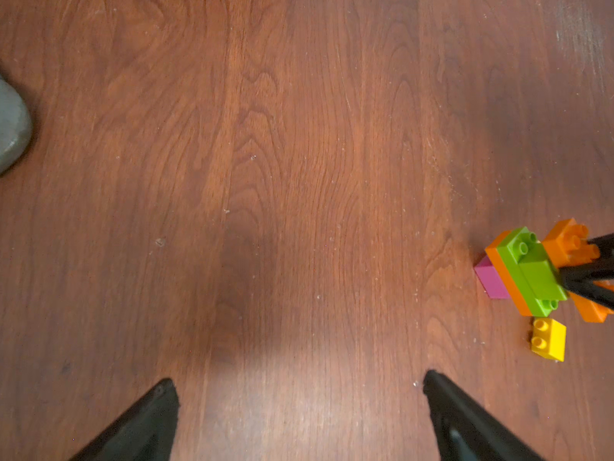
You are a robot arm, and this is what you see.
**Which answer, right or left, is the true side of the gripper where the loose yellow brick seen at (548,339) sits in the camera view?
a) right
b) left**
a) right

**Nudging the lime green brick seen at (528,271) so it sits nearer the image's vertical centre line means moving it which way, left or right?
a) left
b) right**
a) left

